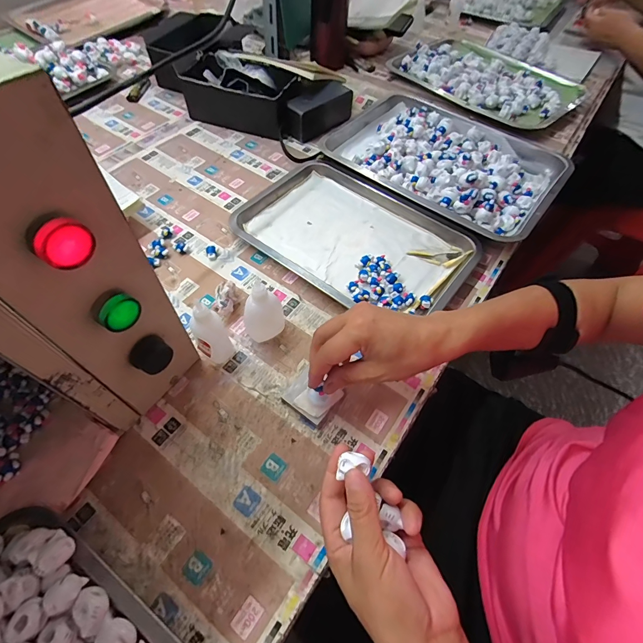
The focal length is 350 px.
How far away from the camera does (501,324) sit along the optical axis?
324mm

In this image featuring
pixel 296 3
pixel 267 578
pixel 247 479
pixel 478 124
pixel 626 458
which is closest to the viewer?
pixel 626 458

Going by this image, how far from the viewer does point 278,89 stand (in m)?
0.61

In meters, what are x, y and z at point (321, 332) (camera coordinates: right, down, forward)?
(0.000, 0.011, 0.327)

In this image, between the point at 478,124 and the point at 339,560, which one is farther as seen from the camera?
the point at 478,124

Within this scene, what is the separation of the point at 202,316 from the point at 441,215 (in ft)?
1.17

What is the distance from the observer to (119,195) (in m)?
0.47

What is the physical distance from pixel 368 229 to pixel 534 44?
61.6 cm

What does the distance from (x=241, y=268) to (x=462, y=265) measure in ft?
0.97

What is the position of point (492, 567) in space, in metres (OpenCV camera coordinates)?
(0.176, 0.254, 0.360)

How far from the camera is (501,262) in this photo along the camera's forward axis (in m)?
0.49

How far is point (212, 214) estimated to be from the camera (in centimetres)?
52.2

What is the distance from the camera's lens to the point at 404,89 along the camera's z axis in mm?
672

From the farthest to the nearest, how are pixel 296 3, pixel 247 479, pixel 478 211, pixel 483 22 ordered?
pixel 483 22
pixel 296 3
pixel 478 211
pixel 247 479

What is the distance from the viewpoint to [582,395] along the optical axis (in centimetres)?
112.4

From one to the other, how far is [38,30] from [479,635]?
1.31 metres

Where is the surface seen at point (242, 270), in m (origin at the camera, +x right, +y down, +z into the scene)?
(-0.105, -0.068, 0.467)

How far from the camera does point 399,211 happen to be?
534mm

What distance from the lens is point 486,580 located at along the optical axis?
1.208 feet

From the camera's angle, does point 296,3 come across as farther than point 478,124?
Yes

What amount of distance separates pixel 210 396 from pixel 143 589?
0.16 metres

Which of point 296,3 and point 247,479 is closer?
point 247,479

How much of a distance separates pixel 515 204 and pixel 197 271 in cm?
47.0
